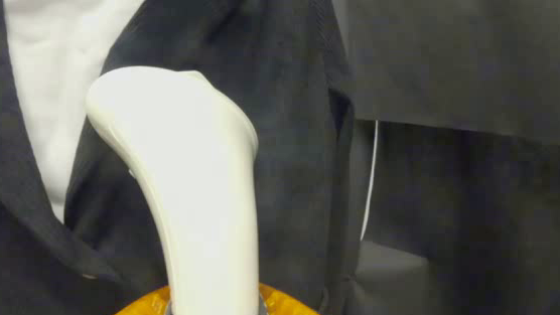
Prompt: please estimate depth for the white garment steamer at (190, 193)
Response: Roughly 11.5 cm.

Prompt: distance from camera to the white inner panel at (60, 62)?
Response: Roughly 14.7 cm.

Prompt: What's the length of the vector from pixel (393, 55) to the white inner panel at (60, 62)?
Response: Roughly 68.5 cm.

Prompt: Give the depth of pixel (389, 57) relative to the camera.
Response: Roughly 68.5 cm.

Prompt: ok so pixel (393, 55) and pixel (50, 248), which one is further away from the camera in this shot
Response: Pixel (393, 55).

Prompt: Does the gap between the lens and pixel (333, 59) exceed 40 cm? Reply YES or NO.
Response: NO.

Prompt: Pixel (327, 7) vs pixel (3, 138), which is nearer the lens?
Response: Pixel (3, 138).

